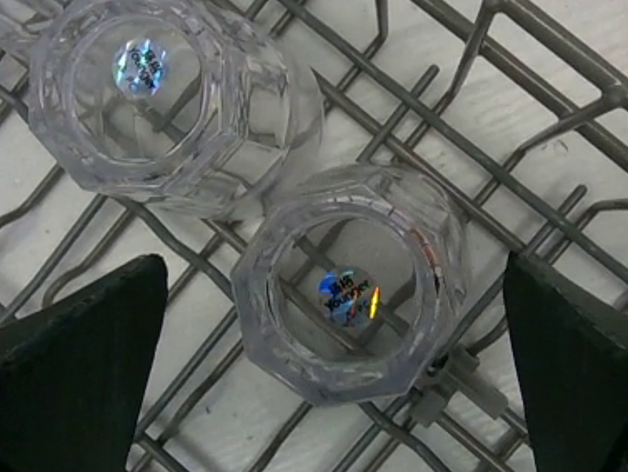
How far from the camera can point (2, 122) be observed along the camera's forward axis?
226 millimetres

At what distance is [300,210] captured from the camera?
13.7 cm

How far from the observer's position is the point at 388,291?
206 millimetres

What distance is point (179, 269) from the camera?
0.218 m

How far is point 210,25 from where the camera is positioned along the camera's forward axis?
14.0 cm

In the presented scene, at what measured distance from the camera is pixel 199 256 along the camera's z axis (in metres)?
0.215

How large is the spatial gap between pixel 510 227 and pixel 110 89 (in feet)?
0.413

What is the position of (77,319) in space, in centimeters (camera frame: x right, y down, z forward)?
(-3.9, 1.4, 11.1)

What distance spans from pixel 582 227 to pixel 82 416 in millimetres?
152

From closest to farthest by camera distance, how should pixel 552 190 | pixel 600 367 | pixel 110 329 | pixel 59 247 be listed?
pixel 600 367 < pixel 110 329 < pixel 552 190 < pixel 59 247

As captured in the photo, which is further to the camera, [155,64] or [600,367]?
[155,64]

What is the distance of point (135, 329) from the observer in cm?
13.7

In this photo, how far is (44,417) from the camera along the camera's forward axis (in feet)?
0.327

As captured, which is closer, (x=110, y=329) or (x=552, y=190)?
(x=110, y=329)

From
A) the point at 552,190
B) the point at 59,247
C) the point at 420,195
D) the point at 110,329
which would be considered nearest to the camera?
the point at 110,329

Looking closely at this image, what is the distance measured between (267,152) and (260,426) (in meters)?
0.099

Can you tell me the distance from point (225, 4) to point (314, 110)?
0.176 ft

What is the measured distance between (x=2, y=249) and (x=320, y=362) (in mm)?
139

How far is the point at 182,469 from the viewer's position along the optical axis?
0.218 metres

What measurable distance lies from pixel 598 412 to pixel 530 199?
0.370ft

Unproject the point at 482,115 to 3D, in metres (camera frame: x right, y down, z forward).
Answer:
(0.054, -0.039, 0.204)

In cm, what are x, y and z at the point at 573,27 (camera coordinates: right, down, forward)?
(8.3, -6.7, 19.9)

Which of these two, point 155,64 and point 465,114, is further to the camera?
point 465,114
